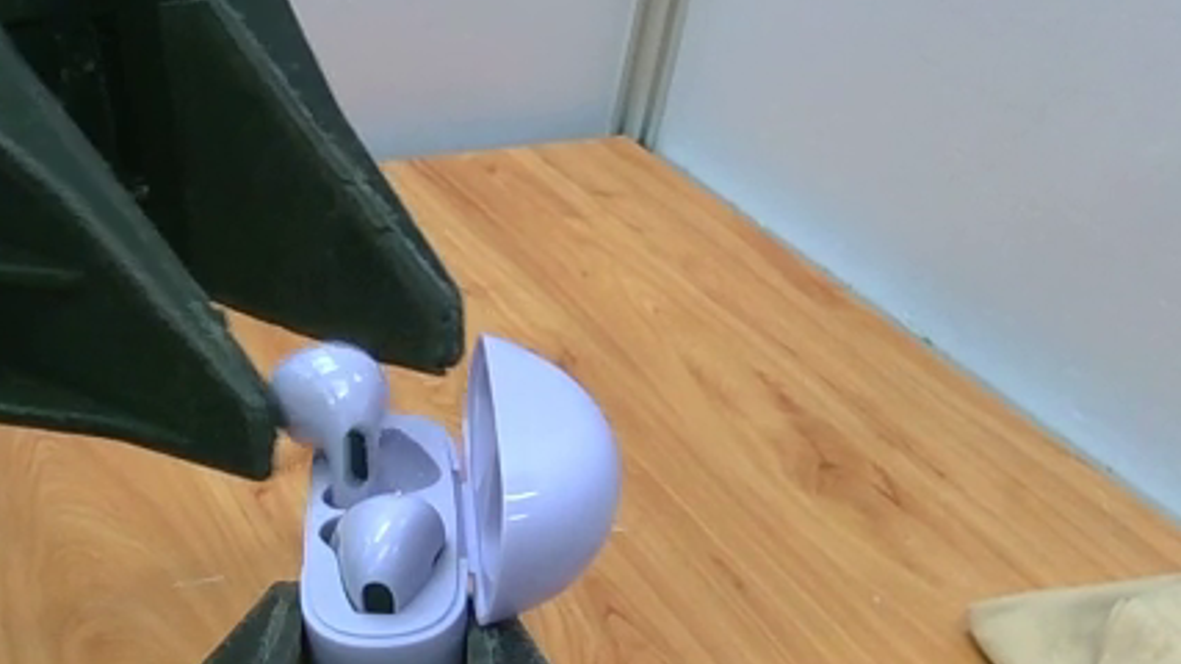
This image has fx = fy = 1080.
The estimated width of the white earbud at (330,391) is 13 millimetres.
The estimated length of the white earbud at (330,391) is 18 millimetres.
Straight-line distance, the lilac charging case at (529,507) to the white earbud at (330,391): 32 millimetres.
